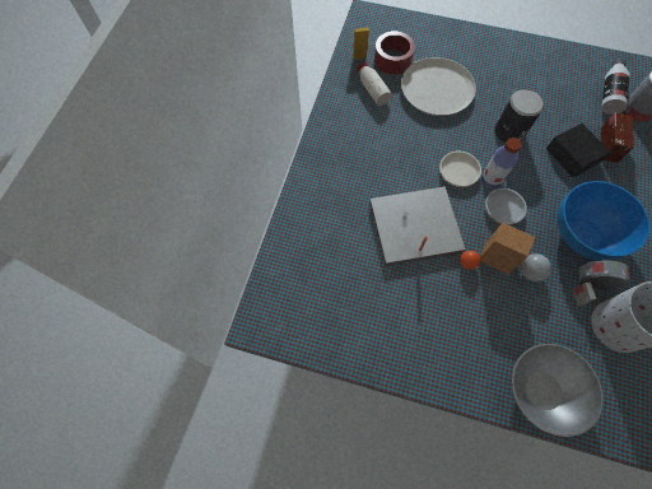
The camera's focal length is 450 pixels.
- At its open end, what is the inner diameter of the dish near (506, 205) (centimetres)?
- 8.3cm.
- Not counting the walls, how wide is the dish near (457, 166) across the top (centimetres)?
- 8.9cm.
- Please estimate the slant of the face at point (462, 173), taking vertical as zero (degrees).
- 90 degrees.
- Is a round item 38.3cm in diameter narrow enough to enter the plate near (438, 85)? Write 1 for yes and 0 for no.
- 0
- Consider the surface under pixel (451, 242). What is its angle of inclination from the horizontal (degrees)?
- 0 degrees.
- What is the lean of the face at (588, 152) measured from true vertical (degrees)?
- 90 degrees.
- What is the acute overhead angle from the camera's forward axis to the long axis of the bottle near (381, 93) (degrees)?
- 26 degrees.
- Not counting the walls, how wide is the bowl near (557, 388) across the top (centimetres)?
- 15.3cm.
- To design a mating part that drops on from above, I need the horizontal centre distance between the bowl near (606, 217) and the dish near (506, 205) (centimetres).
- 18.0cm.
